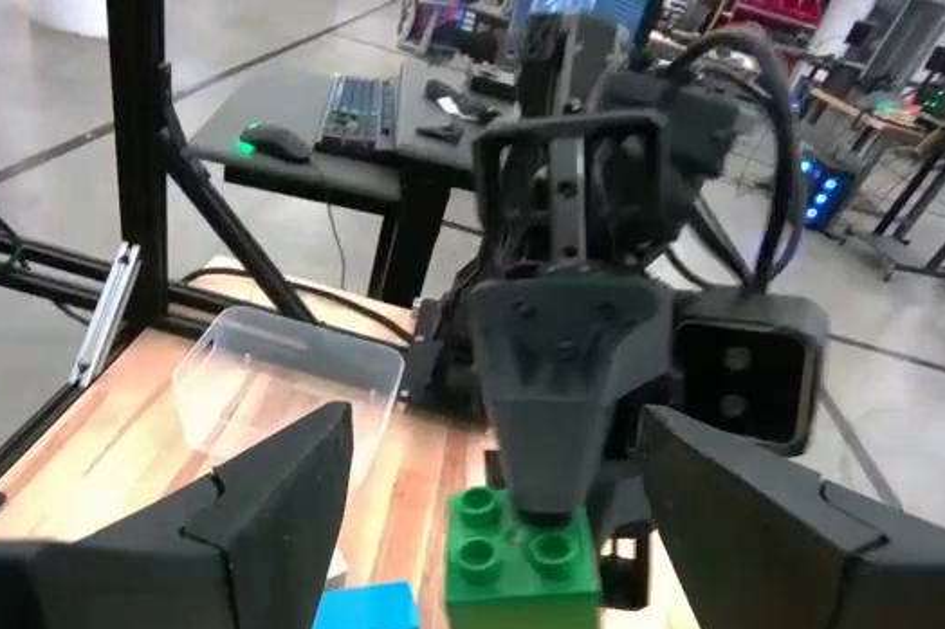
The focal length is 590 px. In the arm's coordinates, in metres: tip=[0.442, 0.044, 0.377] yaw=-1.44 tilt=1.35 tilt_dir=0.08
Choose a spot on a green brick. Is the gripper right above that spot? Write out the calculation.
Green brick: at (523, 592)
Spot straight below the gripper: (450, 544)
Error right in the picture ≈ 0.016 m
Error up in the picture ≈ -0.010 m
Picture right, in the arm's axes = (cos(yaw), sin(yaw)) = (cos(-1.44), sin(-1.44)) = (0.130, -0.991)
Picture up, in the arm's axes = (-sin(yaw), cos(yaw)) = (0.991, 0.130)
Move = error right × picture right + error up × picture up = 0.016 × (0.130, -0.991) + (-0.010) × (0.991, 0.130) = (-0.008, -0.017) m
Goal = tip + move = (0.442, 0.044) + (-0.008, -0.017) = (0.434, 0.027) m
Length of the move = √((-0.008)² + (-0.017)²) = 0.019 m
Lined up (within 0.02 m)? 0.019 < 0.02, so yes
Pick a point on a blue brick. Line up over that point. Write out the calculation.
Blue brick: at (366, 615)
Spot straight below the gripper: (450, 544)
Error right in the picture ≈ 0.021 m, after correcting for the viewing angle (in raw pixels, the point is left of the landing spot)
Error up in the picture ≈ 0.166 m, after correcting for the viewing angle (in raw pixels, the point is below the landing spot)
Picture right, in the arm's axes = (cos(yaw), sin(yaw)) = (cos(-1.44), sin(-1.44)) = (0.130, -0.991)
Picture up, in the arm's axes = (-sin(yaw), cos(yaw)) = (0.991, 0.130)
Move = error right × picture right + error up × picture up = 0.021 × (0.130, -0.991) + 0.166 × (0.991, 0.130) = (0.167, 0.001) m
Goal = tip + move = (0.442, 0.044) + (0.167, 0.001) = (0.609, 0.045) m
Length of the move = √(0.167² + 0.001²) = 0.167 m
Lined up before the move (within 0.02 m)? 0.167 ≥ 0.02, so no
